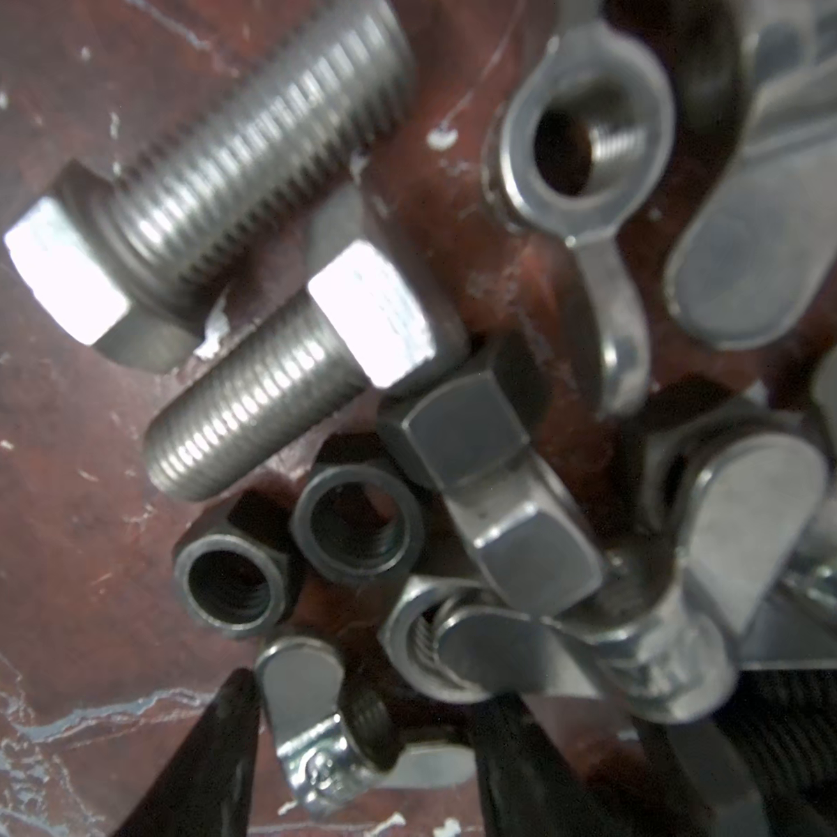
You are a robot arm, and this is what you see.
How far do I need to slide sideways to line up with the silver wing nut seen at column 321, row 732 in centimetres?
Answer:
About 0.8cm to the left.
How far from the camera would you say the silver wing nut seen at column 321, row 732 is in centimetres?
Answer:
8.4cm, roughly.
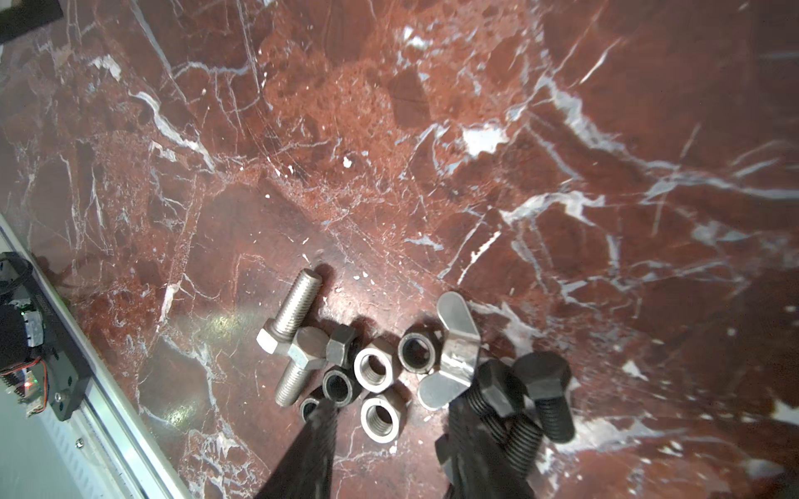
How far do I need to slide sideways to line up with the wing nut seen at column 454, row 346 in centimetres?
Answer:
About 3.0cm to the right.
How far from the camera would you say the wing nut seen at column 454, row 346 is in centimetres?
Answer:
13.7cm, roughly.
